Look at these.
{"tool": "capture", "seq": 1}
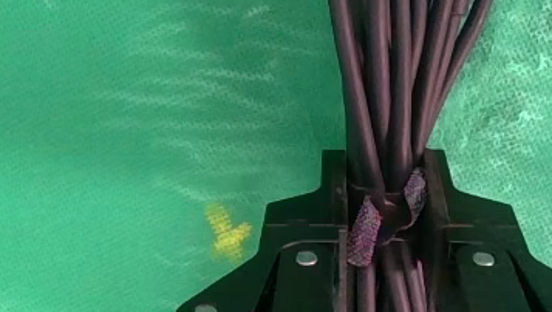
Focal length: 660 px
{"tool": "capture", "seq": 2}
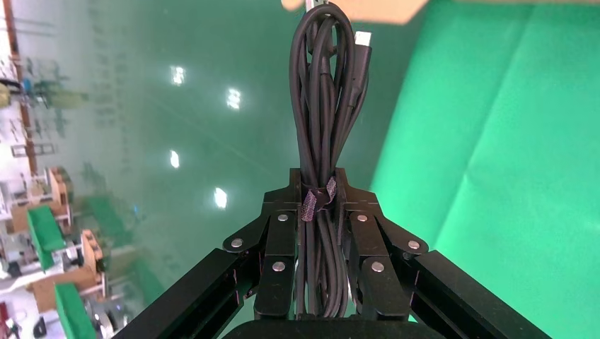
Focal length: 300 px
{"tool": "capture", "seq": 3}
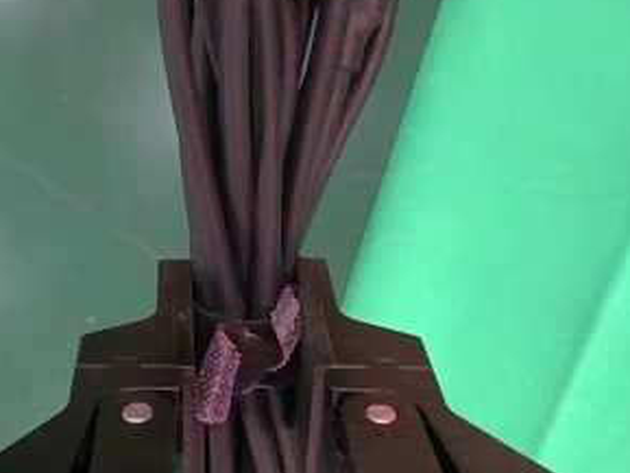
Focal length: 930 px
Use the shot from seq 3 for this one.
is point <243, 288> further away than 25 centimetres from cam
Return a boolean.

false

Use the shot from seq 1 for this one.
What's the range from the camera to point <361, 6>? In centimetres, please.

~13.7 centimetres

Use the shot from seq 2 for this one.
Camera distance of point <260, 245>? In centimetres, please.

~11.0 centimetres

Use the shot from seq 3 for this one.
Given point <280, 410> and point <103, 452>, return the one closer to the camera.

point <103, 452>

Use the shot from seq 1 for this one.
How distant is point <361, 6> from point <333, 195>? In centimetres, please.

~4.0 centimetres

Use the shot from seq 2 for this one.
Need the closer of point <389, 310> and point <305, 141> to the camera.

point <389, 310>

